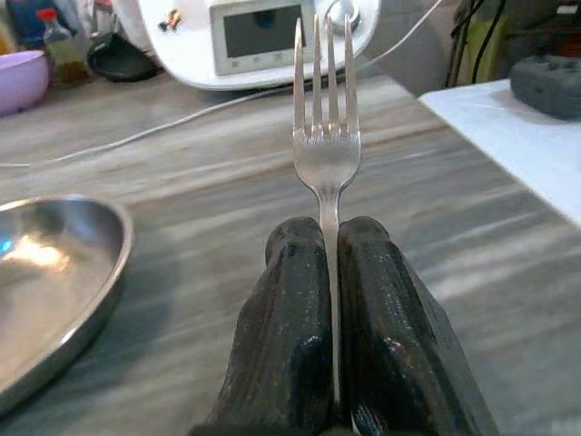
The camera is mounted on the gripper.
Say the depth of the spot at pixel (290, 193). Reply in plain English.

Depth: 0.239 metres.

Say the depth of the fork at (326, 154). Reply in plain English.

Depth: 0.124 metres.

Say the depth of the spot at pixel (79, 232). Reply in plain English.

Depth: 0.201 metres.

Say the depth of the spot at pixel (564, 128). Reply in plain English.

Depth: 0.272 metres.

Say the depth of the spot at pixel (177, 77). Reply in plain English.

Depth: 0.416 metres.

